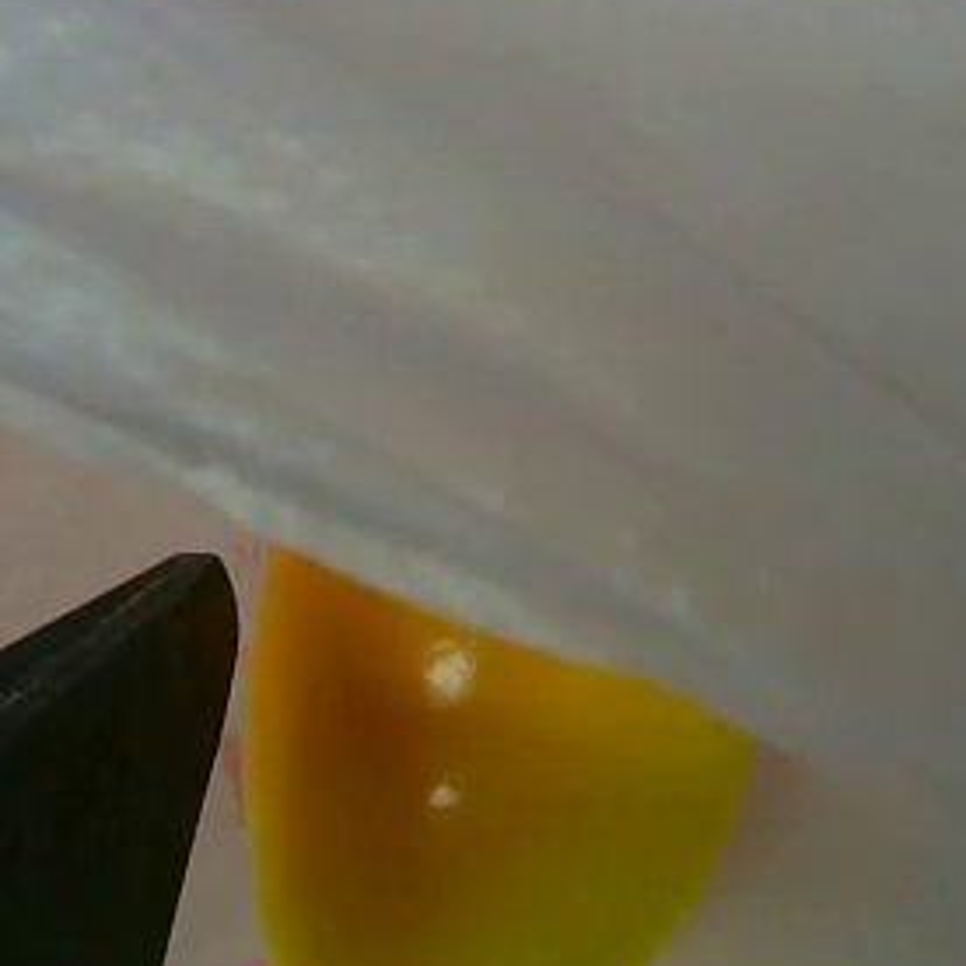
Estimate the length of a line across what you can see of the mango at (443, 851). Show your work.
Physical size ≈ 5.7 cm
Edges: (244, 780), (672, 933)
Size in pixels = √((672 − 244)² + (933 − 780)²) = 455 px
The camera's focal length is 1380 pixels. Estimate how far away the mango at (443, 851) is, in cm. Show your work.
Distance = focal length × physical size / size in pixels = 1380 × 5.7 / 455 = 17.3 cm
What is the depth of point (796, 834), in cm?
19.7
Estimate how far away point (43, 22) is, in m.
0.245
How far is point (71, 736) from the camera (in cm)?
10.6
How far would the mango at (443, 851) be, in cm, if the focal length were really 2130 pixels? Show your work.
Distance = focal length × physical size / size in pixels = 2130 × 5.7 / 455 = 26.7 cm
